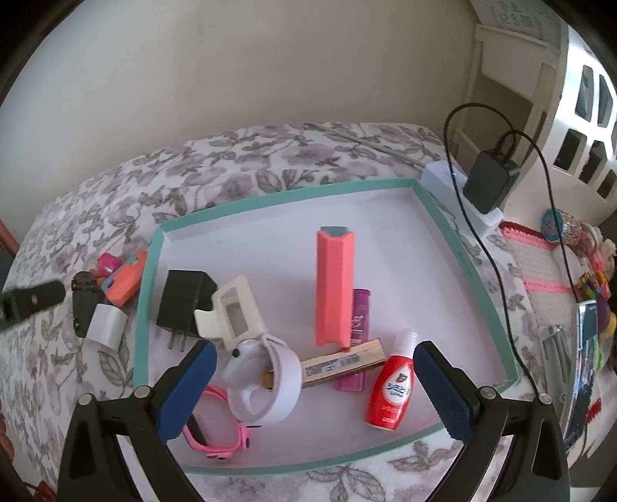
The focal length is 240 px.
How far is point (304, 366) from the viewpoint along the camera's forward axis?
0.140 meters

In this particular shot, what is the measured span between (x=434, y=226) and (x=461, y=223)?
5.3 cm

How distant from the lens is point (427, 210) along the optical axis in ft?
0.744

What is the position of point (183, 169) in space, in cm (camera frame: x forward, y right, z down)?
(32.4, -21.3, -17.0)

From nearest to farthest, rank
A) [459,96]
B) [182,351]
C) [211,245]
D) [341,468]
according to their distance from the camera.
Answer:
[341,468] < [182,351] < [211,245] < [459,96]

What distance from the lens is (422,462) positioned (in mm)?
122

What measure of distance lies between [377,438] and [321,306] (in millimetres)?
108

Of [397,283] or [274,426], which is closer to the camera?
[274,426]

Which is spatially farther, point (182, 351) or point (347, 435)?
point (182, 351)

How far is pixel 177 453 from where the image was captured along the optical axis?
0.127 meters

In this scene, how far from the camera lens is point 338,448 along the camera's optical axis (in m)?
0.133

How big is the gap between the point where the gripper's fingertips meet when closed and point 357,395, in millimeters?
66

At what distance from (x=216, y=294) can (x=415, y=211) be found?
0.220 metres

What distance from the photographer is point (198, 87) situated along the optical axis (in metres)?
0.324

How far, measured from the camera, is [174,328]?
0.158 m

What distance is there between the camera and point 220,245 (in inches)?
9.09

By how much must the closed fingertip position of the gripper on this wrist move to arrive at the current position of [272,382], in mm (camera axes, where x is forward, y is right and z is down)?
(12, -27, 35)

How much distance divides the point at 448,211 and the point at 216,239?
0.889ft

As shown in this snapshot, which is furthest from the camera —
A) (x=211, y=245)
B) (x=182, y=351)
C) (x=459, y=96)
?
(x=459, y=96)

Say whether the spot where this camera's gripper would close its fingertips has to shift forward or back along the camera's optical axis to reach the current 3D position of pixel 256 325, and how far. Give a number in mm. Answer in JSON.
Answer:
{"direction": "forward", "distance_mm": 24}

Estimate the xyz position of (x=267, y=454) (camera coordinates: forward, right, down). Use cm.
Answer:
(13.2, -3.3, 13.1)

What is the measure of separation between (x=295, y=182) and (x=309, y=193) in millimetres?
52

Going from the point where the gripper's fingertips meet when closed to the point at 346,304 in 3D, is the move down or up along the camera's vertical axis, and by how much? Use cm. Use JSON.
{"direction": "up", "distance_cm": 1.8}

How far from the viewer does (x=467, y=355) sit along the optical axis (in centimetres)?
16.1

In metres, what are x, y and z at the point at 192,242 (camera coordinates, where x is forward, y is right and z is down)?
(0.235, -0.132, -0.033)

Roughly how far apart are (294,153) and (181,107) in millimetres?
302

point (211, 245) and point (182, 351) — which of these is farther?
point (211, 245)
